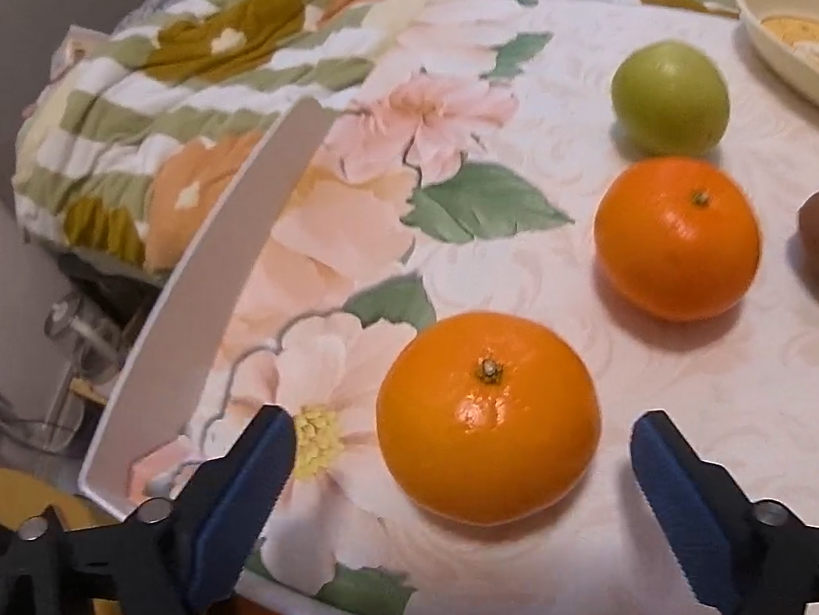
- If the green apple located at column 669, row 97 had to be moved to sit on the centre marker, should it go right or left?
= left
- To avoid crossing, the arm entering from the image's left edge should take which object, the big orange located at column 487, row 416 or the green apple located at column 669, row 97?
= the big orange
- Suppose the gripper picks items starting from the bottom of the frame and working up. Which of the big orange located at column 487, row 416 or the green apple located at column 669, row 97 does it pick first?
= the big orange
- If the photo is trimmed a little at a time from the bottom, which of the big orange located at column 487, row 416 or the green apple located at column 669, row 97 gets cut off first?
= the big orange
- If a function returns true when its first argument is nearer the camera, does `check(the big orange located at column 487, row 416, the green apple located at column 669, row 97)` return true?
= yes
